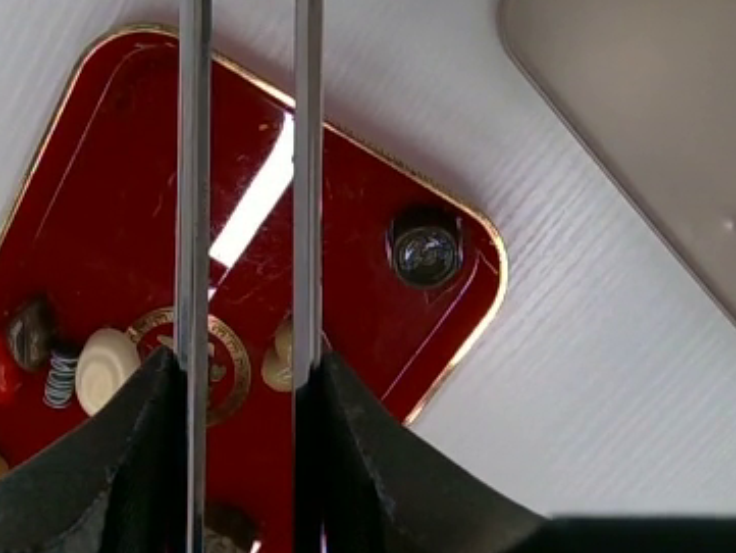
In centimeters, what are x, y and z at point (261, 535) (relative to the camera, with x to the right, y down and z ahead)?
(-4.6, 11.2, 34.3)

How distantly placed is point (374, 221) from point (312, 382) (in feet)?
0.553

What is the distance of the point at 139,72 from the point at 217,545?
0.640 feet

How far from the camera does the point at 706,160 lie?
0.284 metres

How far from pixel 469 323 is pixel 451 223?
0.037 m

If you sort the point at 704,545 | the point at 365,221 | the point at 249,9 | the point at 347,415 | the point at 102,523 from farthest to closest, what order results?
the point at 365,221 > the point at 249,9 > the point at 347,415 > the point at 102,523 > the point at 704,545

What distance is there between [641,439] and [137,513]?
27.6 cm

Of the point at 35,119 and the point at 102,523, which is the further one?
the point at 35,119

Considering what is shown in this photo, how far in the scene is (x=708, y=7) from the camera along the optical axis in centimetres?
26.7

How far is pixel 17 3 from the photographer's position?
0.882ft

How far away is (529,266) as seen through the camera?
0.985ft

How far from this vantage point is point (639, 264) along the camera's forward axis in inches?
11.77

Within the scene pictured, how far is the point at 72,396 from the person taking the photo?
32.0 centimetres

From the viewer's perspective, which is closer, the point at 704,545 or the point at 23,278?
the point at 704,545

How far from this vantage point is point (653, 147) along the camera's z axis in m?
0.283

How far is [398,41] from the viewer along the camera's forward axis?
0.273 meters

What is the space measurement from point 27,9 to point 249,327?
14.3 cm

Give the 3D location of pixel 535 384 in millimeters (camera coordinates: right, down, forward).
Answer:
(63, 41, 318)

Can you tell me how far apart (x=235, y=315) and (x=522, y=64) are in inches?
5.44

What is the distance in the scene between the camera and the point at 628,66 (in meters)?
0.274

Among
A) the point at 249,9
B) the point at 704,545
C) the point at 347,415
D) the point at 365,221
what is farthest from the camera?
the point at 365,221

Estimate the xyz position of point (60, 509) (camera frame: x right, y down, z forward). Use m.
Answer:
(-0.029, 0.022, 0.071)

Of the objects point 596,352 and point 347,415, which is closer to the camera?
point 347,415
